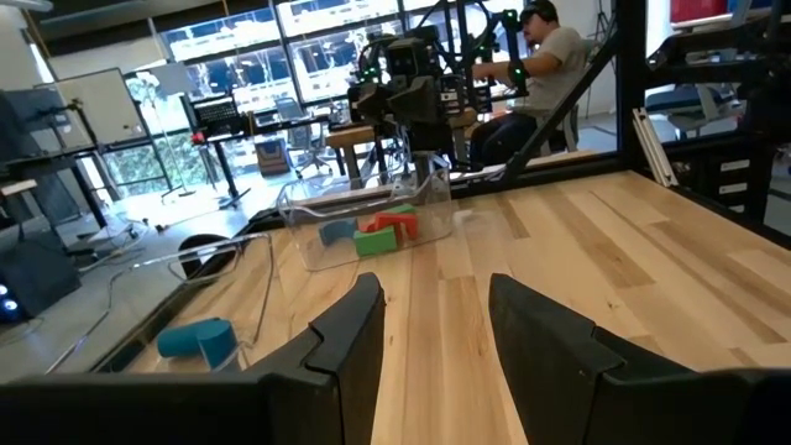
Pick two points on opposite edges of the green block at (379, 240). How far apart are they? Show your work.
True span ≈ 5.3 cm
Opposite edges: (356, 244), (396, 238)
Span in pixels = √((396 - 356)² + (244 - 238)²) = 40 px
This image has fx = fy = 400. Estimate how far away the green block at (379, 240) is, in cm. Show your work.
Depth = focal length × true span / span in pixels = 400 × 5.3 / 40 = 53.0 cm
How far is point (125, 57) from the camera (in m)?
3.586
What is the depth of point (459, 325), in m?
0.357
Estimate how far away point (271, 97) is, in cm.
369.7
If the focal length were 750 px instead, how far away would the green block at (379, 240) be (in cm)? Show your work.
Depth = focal length × true span / span in pixels = 750 × 5.3 / 40 = 99.4 cm
